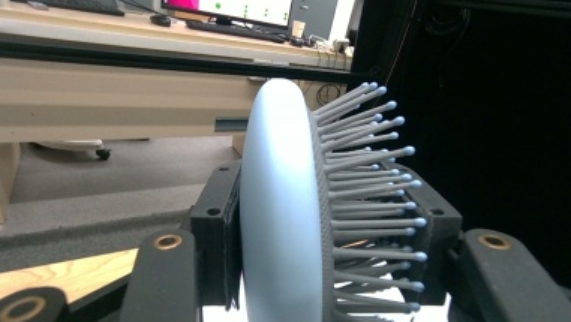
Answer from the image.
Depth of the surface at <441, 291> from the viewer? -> 8.1 centimetres
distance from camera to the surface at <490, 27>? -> 113.0 centimetres
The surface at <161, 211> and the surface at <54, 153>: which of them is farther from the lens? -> The surface at <54, 153>
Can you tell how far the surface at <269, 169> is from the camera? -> 7.2 centimetres
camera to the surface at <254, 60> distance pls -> 132.8 centimetres
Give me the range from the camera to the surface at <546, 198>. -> 103.1 centimetres
